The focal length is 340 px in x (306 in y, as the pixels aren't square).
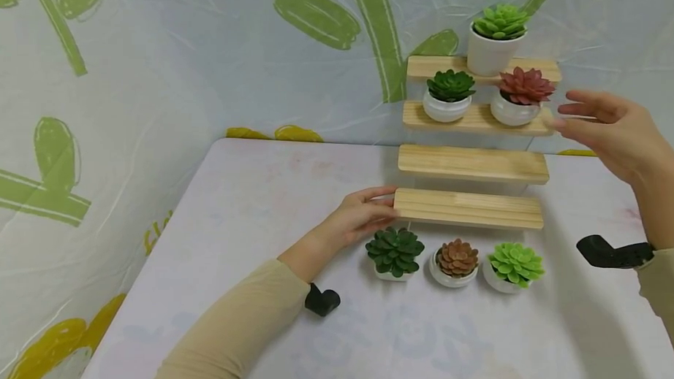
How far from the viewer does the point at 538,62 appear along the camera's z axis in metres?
0.45

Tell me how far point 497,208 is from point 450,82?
19.5 cm

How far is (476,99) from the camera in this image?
49.1 centimetres

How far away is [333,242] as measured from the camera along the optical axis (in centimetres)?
41.8

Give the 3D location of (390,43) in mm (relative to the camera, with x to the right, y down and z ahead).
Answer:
(76, -225, 477)

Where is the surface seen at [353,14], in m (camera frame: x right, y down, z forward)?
(0.022, -0.250, 0.445)

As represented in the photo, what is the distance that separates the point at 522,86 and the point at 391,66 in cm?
19.2

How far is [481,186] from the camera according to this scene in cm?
47.2

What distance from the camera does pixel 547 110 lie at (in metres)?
0.45

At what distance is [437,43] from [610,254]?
0.35 metres

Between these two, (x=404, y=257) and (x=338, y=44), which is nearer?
(x=404, y=257)

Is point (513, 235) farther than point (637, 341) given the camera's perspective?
Yes

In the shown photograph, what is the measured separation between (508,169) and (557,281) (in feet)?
0.58

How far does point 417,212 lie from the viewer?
0.47 metres

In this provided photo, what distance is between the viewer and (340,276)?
48.1 cm

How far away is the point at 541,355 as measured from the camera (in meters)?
0.39

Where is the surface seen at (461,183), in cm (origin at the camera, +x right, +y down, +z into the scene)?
(17.7, -0.9, 47.5)

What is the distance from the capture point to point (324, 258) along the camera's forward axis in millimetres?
409

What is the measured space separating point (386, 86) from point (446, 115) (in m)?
0.14

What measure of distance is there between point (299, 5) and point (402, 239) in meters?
0.35

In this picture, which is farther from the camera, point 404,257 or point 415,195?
point 415,195
